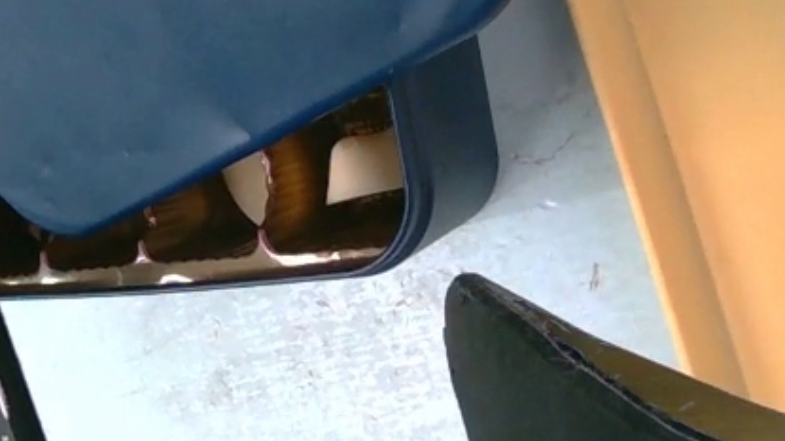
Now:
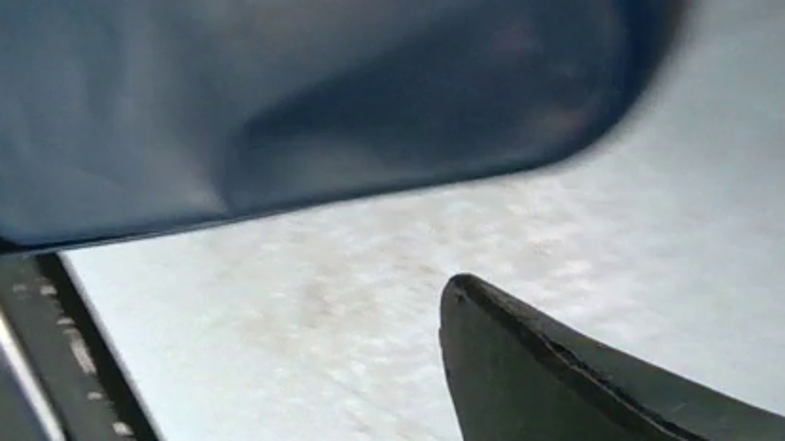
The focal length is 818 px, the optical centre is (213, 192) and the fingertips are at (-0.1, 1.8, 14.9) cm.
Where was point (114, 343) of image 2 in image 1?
[31, 396]
